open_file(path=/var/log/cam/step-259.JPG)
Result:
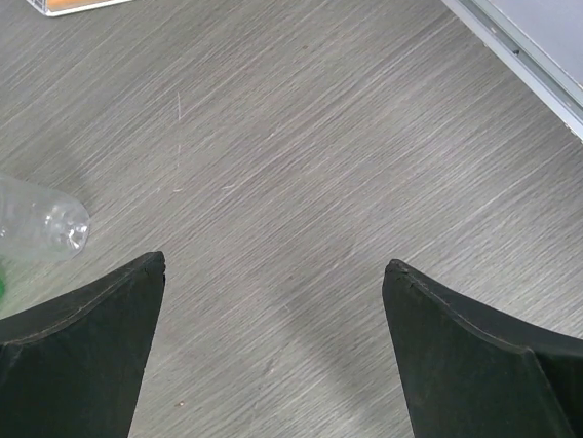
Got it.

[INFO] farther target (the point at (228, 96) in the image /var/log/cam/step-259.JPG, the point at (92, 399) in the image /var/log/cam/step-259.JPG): the point at (228, 96) in the image /var/log/cam/step-259.JPG
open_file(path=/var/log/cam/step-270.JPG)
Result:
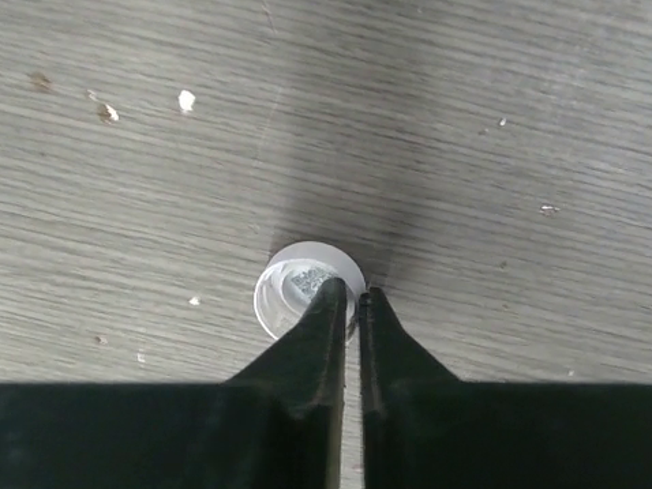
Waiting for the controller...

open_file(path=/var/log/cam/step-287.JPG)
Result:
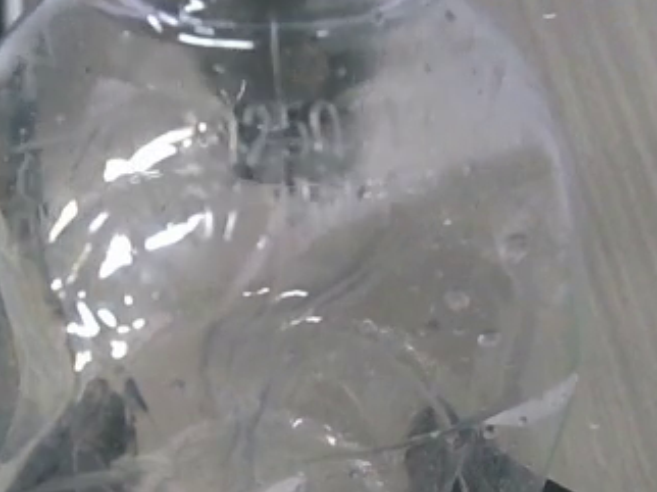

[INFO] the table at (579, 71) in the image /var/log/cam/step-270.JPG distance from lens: 11.3 cm
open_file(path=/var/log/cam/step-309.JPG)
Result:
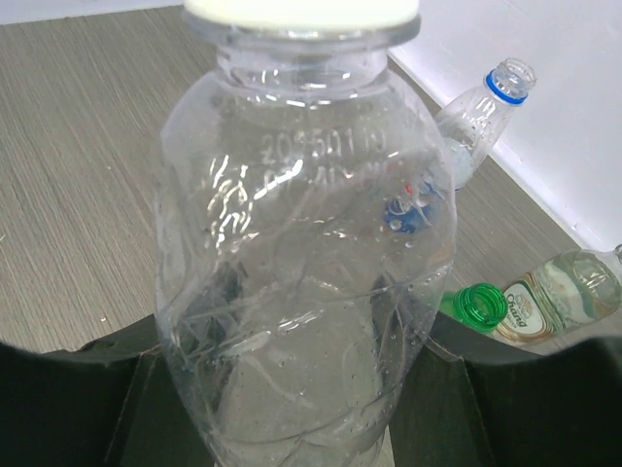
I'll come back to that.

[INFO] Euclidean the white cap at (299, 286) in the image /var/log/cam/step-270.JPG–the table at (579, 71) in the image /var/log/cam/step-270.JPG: 8.8 cm
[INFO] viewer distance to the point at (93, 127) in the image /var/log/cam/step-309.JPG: 42.7 cm
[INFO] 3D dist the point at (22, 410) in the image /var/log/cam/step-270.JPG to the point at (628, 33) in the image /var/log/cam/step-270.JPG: 12.4 cm
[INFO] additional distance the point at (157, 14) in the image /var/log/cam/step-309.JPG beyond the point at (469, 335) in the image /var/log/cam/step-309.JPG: 47.6 cm
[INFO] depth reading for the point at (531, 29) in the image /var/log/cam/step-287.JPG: 43.6 cm
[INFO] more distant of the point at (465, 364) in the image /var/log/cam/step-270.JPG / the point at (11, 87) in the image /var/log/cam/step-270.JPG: the point at (465, 364) in the image /var/log/cam/step-270.JPG
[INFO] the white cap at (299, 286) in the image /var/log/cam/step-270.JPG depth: 14.9 cm
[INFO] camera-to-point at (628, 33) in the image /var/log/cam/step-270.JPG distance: 10.8 cm
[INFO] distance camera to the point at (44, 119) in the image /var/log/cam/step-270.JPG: 14.0 cm
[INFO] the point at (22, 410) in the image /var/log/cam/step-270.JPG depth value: 3.5 cm
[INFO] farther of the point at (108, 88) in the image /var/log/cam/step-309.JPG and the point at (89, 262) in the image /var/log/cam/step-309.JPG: the point at (108, 88) in the image /var/log/cam/step-309.JPG
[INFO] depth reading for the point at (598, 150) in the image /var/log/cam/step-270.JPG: 12.2 cm
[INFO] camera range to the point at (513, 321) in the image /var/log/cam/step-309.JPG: 37.3 cm
